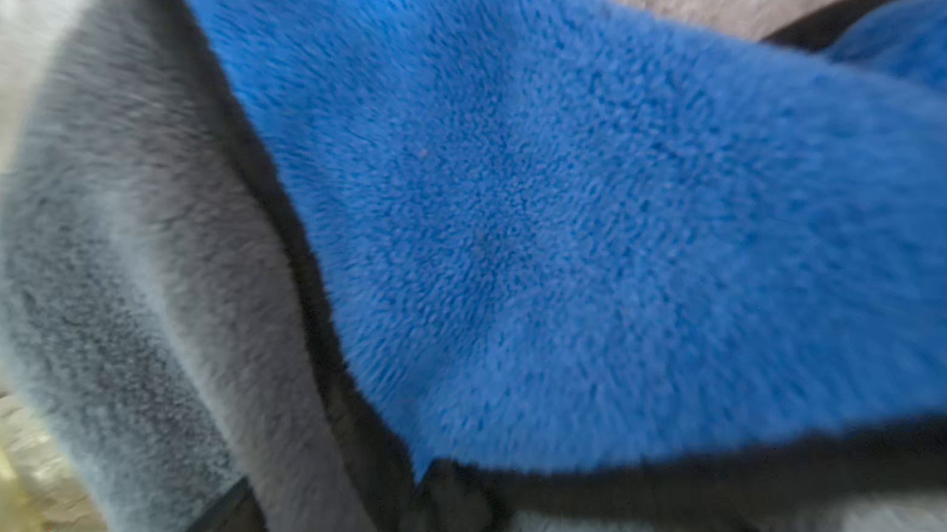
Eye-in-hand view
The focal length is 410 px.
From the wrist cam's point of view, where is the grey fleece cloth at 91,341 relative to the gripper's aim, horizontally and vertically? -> 8 cm to the left, 3 cm up.
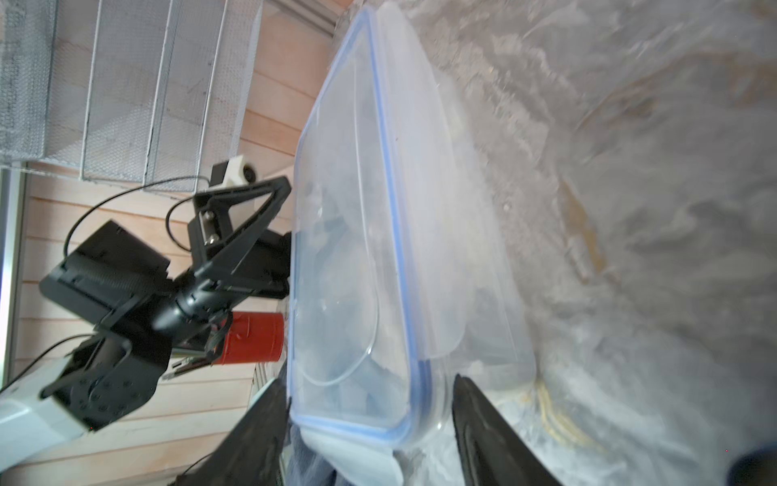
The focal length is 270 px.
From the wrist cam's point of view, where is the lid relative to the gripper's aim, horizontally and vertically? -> 1 cm to the right, 3 cm up.
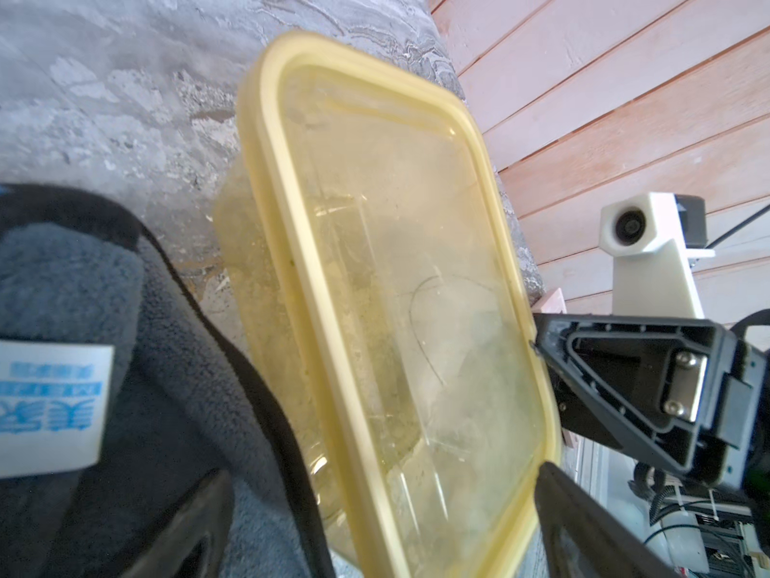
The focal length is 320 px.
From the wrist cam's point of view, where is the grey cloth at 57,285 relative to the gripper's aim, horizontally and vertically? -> 7 cm to the left, 6 cm up.
